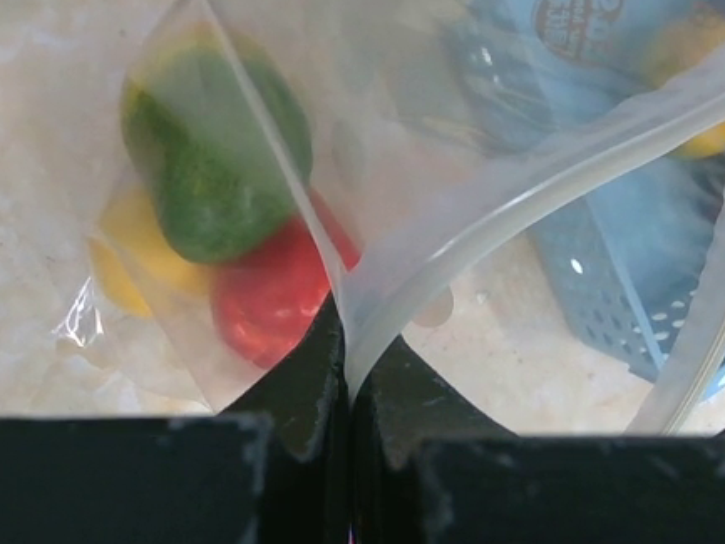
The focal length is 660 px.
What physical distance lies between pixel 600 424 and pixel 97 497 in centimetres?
41.4

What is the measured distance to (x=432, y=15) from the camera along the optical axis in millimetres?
347

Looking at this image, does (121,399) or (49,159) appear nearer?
(49,159)

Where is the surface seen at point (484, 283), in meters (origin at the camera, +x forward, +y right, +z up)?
(0.372, 0.069, -0.006)

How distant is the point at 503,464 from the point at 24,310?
315 millimetres

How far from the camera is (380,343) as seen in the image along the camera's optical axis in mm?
113

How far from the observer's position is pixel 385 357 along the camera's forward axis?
10.9cm

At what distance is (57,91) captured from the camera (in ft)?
0.96

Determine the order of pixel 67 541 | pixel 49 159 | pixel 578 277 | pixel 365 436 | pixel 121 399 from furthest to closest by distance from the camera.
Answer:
pixel 578 277, pixel 121 399, pixel 49 159, pixel 365 436, pixel 67 541

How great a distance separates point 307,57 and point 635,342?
222 millimetres

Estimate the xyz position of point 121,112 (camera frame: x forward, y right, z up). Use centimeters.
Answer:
(30.3, -11.4, 7.5)

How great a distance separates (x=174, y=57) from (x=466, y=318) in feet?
0.68

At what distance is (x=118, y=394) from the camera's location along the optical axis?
1.053ft

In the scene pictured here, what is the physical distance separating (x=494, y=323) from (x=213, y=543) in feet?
1.17

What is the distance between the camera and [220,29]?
0.31m

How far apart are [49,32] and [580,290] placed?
0.30 meters

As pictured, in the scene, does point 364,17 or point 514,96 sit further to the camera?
point 514,96

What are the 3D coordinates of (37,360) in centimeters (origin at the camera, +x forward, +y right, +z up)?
(30.8, -15.3, -4.2)

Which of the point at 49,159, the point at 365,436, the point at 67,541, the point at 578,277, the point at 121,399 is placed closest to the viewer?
the point at 67,541

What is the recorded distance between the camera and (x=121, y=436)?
35 mm

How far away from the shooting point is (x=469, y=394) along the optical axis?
1.242 feet

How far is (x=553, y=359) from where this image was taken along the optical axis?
391mm
